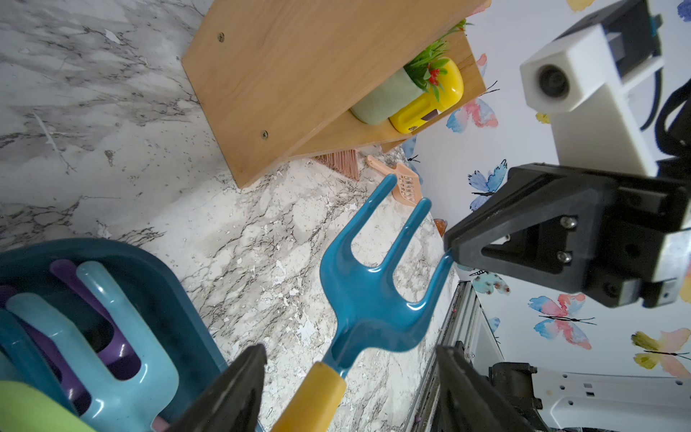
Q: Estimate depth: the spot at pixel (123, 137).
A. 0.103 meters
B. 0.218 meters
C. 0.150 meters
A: B.
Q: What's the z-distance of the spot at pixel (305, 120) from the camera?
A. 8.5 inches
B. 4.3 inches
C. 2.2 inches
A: A.
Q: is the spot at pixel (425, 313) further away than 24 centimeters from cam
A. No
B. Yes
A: A.
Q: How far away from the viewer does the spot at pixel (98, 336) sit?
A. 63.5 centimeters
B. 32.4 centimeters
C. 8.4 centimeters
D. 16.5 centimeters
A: D.
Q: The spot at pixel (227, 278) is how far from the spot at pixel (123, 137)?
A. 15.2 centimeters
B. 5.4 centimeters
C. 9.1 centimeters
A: A.
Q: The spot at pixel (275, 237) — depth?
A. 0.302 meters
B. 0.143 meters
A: A.
